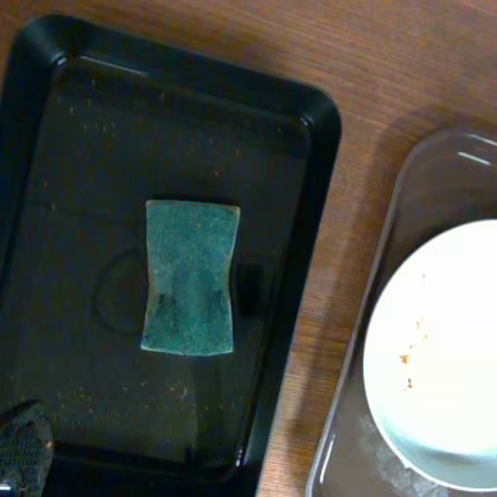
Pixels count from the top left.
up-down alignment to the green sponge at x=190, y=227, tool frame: down 0.033 metres
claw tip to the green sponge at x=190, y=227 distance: 0.196 metres
